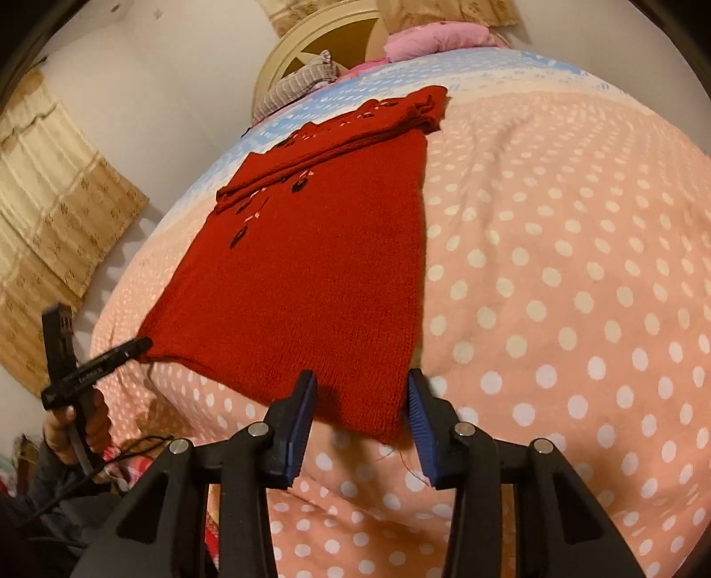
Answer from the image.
Give me the depth of the point at (x=171, y=280). 32.4 cm
The point at (x=333, y=220) from the point at (x=349, y=247), distance? 4.1 cm
Say which is more distant from the camera: the point at (x=349, y=247) or the point at (x=447, y=512). the point at (x=349, y=247)
Kindly provide the distance between the point at (x=171, y=280) and the point at (x=226, y=172). 46.5 cm
How far away does the point at (x=271, y=291) sit from the point where this was shot? 18.2 cm
How far does the point at (x=333, y=220) lie from the point of view of this shot? 19.8 cm
